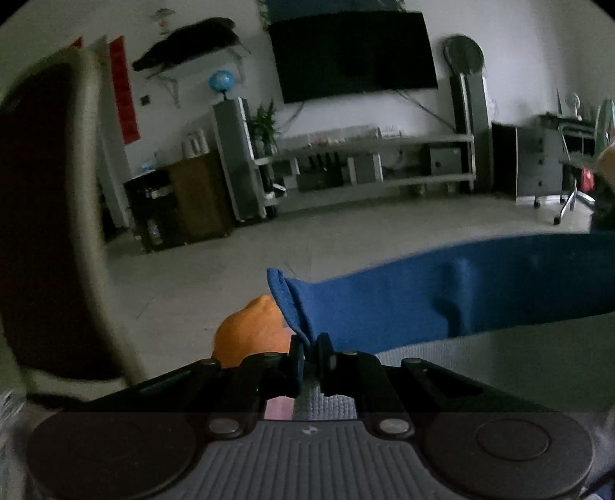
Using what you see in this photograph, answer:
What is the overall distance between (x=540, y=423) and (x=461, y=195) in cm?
231.8

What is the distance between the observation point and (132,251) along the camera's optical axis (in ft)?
7.524

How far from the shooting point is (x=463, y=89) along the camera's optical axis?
1.685m

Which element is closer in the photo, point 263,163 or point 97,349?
point 97,349

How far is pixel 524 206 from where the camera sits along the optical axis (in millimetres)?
1653

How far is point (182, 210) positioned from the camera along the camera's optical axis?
77.46 inches

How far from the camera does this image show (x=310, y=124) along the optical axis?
2.024m

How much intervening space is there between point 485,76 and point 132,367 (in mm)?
2656

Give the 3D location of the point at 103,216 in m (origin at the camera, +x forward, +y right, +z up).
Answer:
(2.940, -2.521, 0.459)

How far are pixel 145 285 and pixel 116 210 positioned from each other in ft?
6.547

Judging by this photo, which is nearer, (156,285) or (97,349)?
(97,349)

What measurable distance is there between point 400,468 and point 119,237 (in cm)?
357.6

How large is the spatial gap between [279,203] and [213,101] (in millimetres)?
969

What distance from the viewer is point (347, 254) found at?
4.882 ft

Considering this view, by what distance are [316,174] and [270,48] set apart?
1.061 metres

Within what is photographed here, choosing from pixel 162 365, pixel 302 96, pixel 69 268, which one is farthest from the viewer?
pixel 302 96

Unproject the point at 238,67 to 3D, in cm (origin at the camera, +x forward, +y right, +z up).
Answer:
(185.4, -51.9, 139.6)

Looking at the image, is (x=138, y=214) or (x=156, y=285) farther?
(x=138, y=214)

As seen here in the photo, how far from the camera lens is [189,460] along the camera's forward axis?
4.2 centimetres

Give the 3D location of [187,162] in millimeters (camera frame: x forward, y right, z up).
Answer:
(1837, -824, 617)

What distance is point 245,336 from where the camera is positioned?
314mm

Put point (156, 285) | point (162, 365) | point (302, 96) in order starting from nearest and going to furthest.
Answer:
point (162, 365)
point (156, 285)
point (302, 96)

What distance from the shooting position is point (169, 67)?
1.613m
